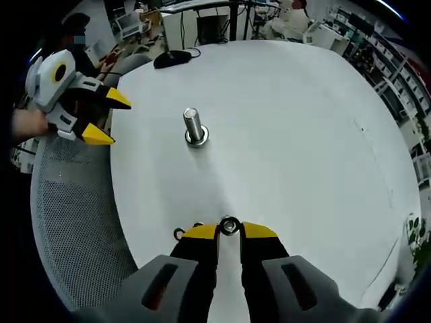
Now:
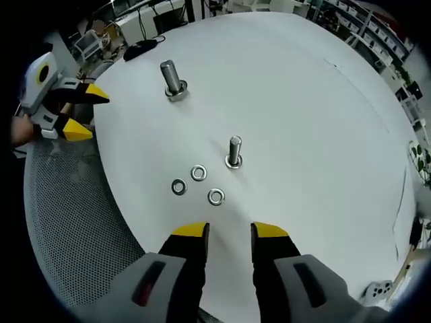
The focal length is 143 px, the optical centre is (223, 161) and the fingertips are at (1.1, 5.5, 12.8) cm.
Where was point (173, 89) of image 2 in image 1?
[194, 136]
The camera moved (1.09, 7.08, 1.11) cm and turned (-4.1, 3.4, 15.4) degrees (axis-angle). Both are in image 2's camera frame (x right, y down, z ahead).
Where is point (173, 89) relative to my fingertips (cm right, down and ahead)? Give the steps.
In image 1: (194, 136)
Lens distortion: too large to triangulate
Depth by eye: about 18.1 cm
Right of the camera: about -7.4 cm
Down from the camera: about -10.6 cm
From the fingertips = (right, down, depth) - fingertips = (-7.4, -10.6, 18.1) - (1.1, 5.5, 12.8) = (-8.5, -16.1, 5.3) cm
Between the fingers? no
